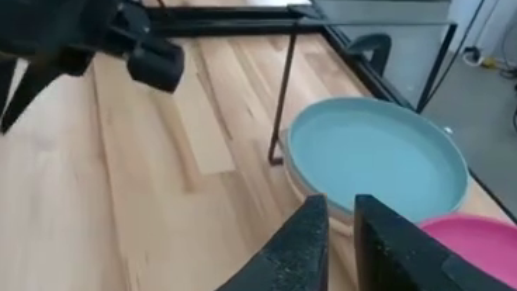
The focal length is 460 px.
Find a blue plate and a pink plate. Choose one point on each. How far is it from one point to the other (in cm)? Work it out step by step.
Blue plate: pixel (368, 149), depth ≈ 51.6 cm
Pink plate: pixel (503, 249), depth ≈ 39.7 cm
Offset in the image plane ≈ 13.1 cm
Depth offset = 51.6 - 39.7 = 11.9 cm
Distance = √(offset in the image plane² + depth offset²) = √(13.1² + 11.9²) = 17.7 cm
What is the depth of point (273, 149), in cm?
54.3
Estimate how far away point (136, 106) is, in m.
0.584
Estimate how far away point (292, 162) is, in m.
0.429
